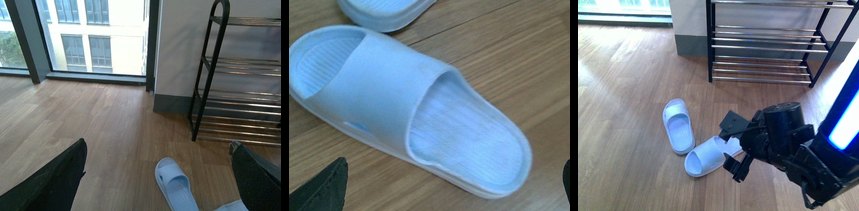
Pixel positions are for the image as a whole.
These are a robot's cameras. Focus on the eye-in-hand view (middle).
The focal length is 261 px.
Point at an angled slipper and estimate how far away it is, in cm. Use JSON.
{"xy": [402, 105], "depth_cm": 18.1}
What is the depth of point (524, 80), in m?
0.302
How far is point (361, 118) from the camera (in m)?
0.196
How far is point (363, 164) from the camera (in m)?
0.227
